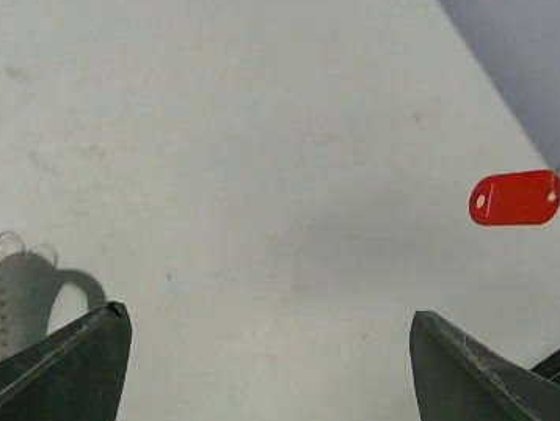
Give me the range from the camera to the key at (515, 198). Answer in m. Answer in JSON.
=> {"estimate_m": 0.236}
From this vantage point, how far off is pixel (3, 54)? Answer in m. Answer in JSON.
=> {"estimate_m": 0.542}
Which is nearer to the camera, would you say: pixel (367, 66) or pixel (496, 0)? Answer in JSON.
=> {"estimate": "pixel (367, 66)"}
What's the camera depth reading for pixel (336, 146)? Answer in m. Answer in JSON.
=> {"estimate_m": 0.666}
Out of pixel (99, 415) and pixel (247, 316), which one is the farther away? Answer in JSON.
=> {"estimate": "pixel (247, 316)"}
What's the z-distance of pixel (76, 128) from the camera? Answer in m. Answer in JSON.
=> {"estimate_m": 0.538}
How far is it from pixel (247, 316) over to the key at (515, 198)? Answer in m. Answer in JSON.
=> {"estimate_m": 0.322}
